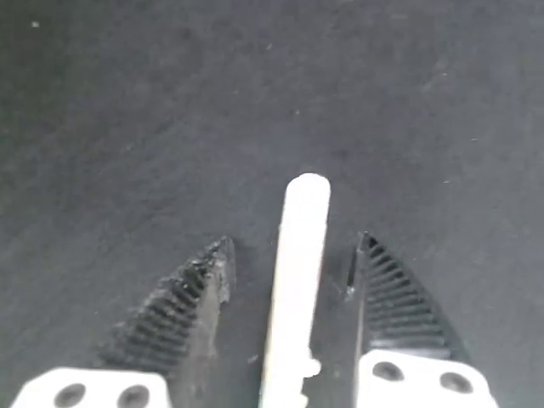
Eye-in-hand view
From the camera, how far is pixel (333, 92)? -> 13.8 cm
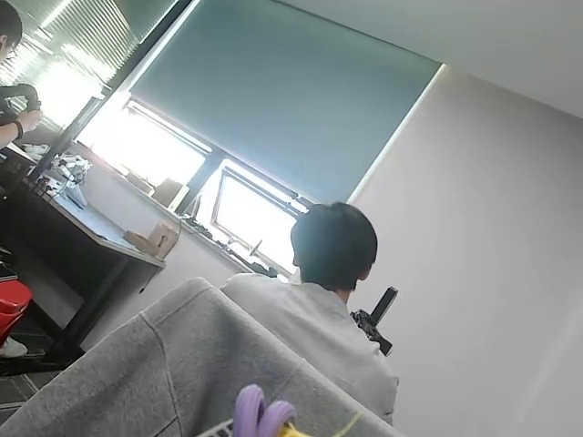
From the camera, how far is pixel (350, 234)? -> 77.1 cm
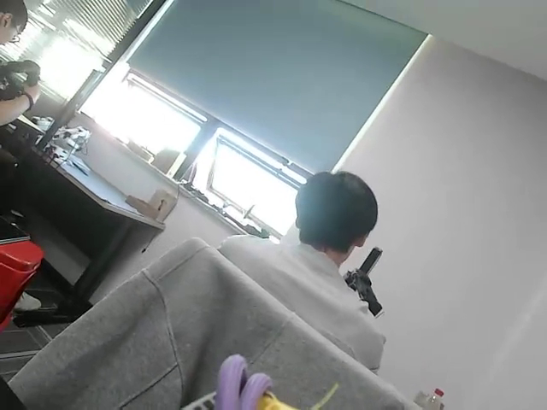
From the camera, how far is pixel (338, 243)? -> 72.8 cm
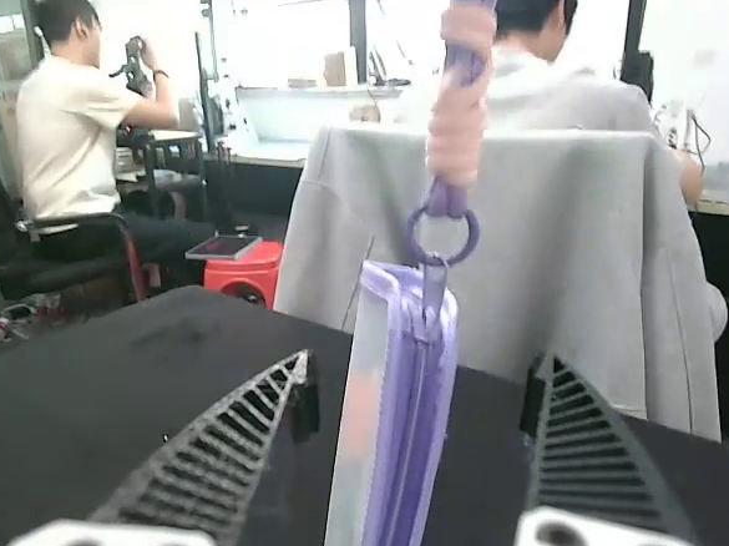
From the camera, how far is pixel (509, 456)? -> 44.1 cm
